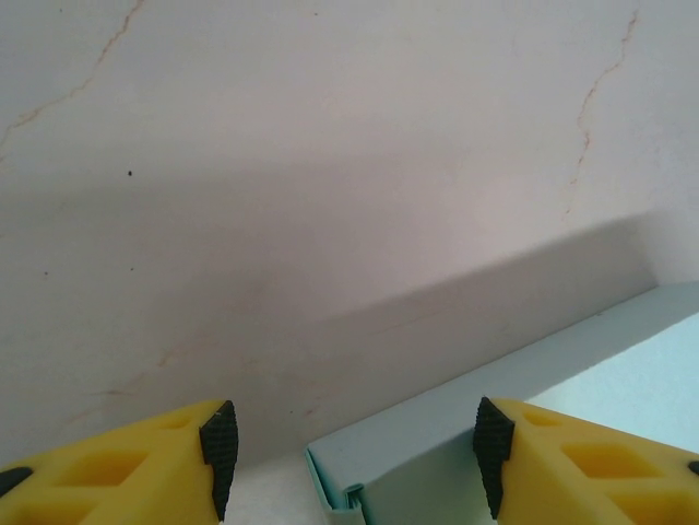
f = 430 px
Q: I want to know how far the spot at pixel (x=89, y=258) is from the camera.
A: 110 mm
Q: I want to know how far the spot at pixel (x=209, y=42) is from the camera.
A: 125 mm
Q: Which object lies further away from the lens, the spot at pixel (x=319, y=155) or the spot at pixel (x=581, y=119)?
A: The spot at pixel (x=581, y=119)
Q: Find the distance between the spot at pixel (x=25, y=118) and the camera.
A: 109 mm
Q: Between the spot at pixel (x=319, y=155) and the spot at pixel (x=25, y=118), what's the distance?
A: 77 mm
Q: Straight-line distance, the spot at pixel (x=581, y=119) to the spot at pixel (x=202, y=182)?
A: 143 mm
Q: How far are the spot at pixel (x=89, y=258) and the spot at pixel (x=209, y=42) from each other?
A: 71 mm
